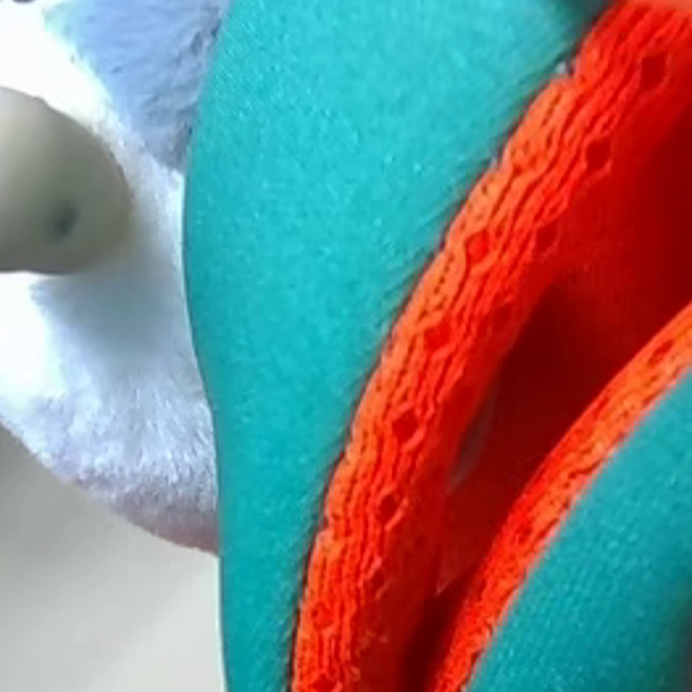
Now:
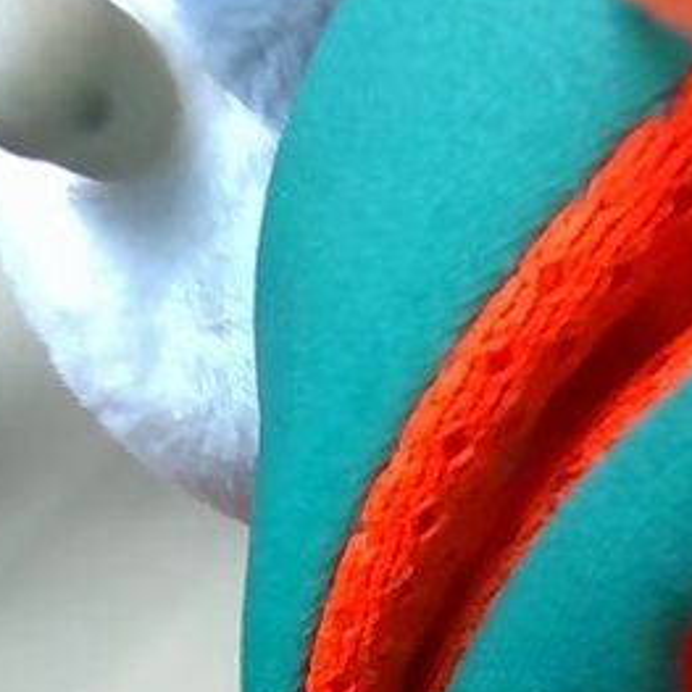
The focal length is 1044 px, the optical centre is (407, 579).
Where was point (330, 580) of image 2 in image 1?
moved
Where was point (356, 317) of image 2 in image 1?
moved
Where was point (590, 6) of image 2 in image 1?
moved
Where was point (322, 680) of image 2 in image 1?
moved
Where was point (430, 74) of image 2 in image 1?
moved
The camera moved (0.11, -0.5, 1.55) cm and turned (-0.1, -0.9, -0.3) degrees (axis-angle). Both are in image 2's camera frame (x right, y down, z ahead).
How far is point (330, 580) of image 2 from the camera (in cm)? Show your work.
Same point in image 1: it moved, so can't triangulate
Estimated depth: about 6.2 cm
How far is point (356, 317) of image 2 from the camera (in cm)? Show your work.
Same point in image 1: it moved, so can't triangulate
Estimated depth: about 5.8 cm
